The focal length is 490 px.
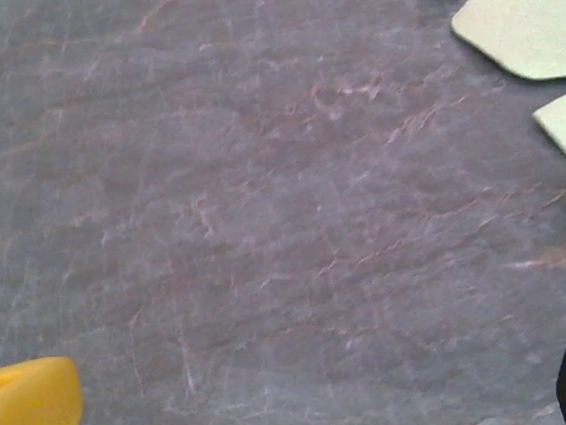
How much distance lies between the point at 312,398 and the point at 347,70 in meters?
0.173

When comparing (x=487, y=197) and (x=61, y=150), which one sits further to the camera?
(x=61, y=150)

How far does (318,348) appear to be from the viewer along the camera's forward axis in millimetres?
185

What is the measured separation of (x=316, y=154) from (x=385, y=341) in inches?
3.78

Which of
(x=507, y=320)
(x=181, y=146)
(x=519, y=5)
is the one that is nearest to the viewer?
(x=507, y=320)

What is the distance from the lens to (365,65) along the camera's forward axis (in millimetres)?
266

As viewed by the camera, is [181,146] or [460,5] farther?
[460,5]

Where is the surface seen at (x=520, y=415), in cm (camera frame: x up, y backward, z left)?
(-6.8, -16.2, -8.0)

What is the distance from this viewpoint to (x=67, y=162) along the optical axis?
0.837 ft

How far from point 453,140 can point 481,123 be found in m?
0.018

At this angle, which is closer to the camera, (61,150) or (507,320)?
(507,320)

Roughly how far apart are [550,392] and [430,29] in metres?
0.203

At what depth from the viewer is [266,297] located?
19.9 centimetres

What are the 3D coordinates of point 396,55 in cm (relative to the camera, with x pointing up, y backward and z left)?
(8.9, -26.7, -6.4)

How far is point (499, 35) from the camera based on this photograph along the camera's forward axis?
0.264 metres

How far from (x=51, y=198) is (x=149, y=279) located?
2.90 inches

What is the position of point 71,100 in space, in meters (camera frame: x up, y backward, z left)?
(0.064, -0.282, 0.121)

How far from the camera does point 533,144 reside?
0.727 ft

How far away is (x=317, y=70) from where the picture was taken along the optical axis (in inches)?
10.60

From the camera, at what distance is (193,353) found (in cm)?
19.1

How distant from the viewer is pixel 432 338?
0.180 meters

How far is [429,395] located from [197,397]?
0.272 ft

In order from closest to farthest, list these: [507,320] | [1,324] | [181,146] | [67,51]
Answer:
[507,320], [1,324], [181,146], [67,51]
